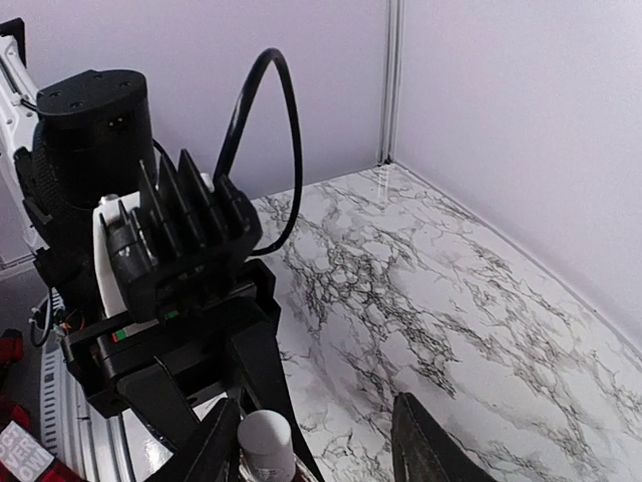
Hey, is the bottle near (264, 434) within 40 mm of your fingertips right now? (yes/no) Yes
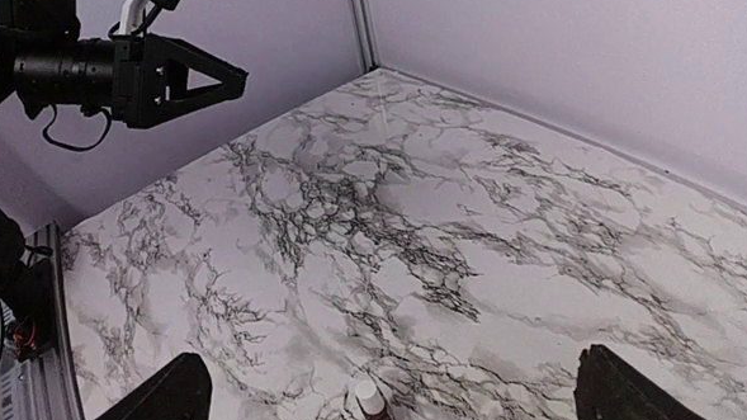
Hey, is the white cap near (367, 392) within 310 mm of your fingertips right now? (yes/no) Yes
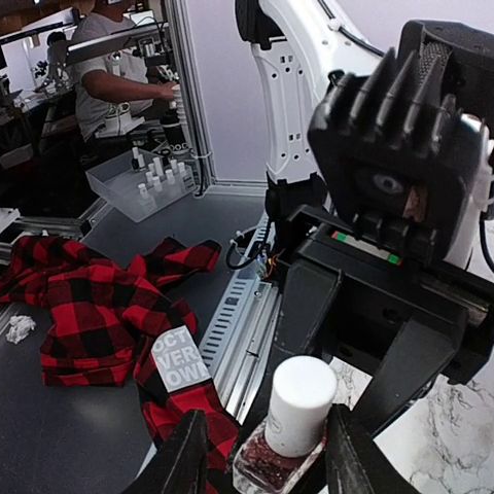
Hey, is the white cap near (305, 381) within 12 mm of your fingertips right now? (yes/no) No
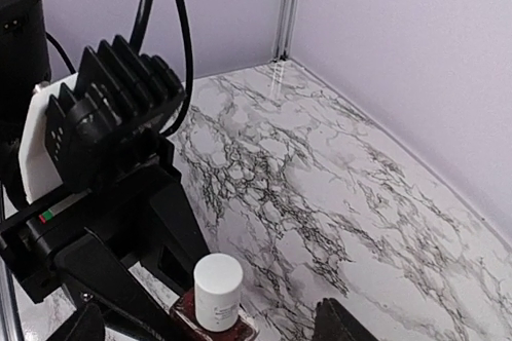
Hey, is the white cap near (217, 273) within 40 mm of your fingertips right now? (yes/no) Yes
